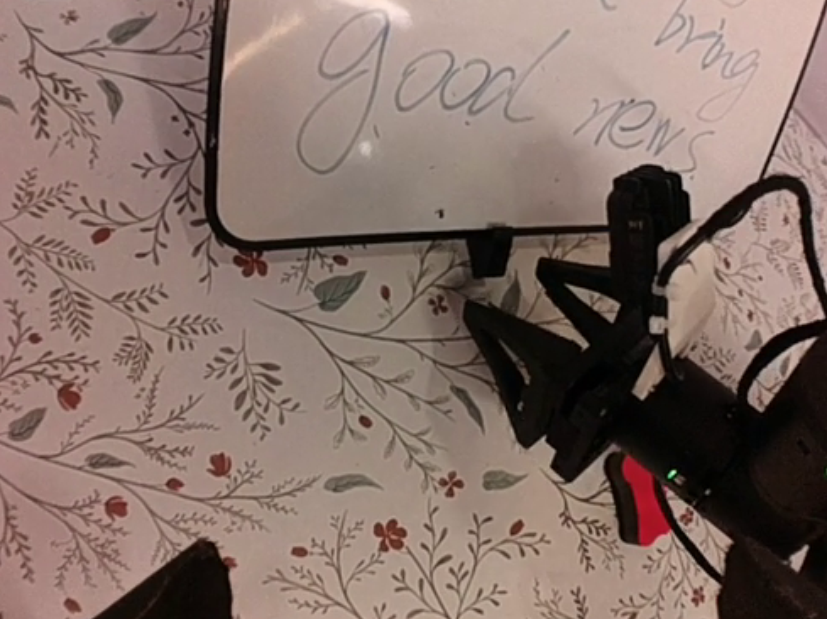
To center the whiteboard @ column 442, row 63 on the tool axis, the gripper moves 1.6 centimetres to the left and 7.2 centimetres up.
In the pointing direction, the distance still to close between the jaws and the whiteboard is 21.5 centimetres.
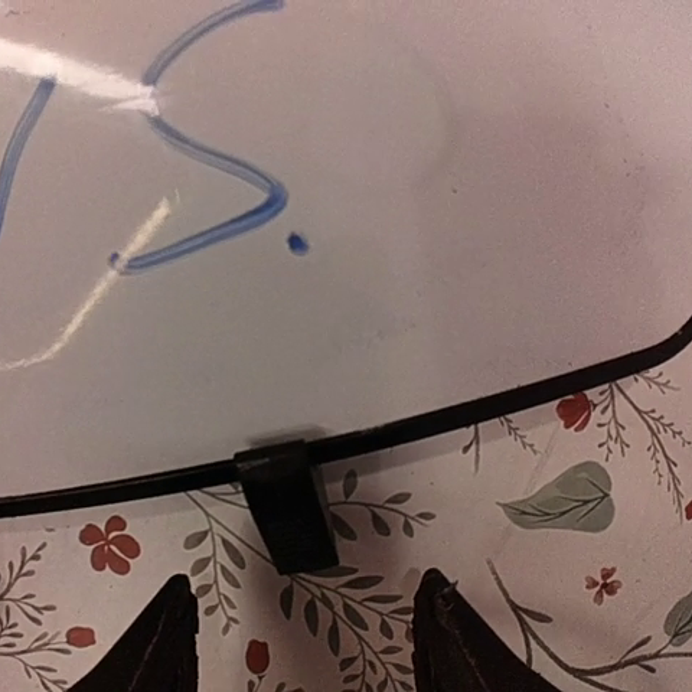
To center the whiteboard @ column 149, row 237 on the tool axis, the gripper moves 2.5 centimetres to the left and 7.1 centimetres up.
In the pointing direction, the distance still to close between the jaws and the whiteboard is 1.2 centimetres.
